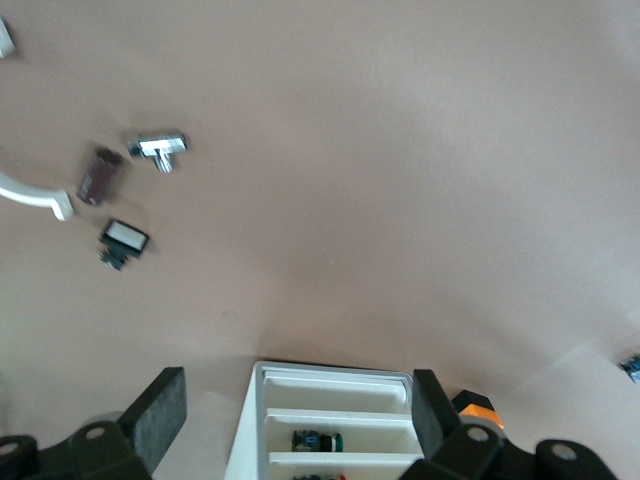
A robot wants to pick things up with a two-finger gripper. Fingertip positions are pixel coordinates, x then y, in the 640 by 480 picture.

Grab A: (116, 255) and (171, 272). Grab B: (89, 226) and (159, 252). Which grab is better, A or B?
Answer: B

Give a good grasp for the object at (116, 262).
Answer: [[95, 233], [153, 251]]

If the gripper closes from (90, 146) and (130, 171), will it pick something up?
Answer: Yes

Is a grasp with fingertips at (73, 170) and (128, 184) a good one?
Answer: Yes

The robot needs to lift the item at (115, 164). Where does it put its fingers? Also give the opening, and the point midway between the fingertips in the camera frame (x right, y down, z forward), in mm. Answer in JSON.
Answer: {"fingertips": [[80, 164], [123, 186]], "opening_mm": 48, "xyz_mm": [-249, -78, 434]}

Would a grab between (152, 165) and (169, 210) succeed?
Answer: No

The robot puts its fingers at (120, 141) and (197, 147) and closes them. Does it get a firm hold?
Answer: Yes

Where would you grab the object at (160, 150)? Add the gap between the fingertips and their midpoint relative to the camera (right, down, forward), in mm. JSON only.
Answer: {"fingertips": [[155, 124], [166, 176]], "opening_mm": 61, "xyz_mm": [-180, -103, 429]}

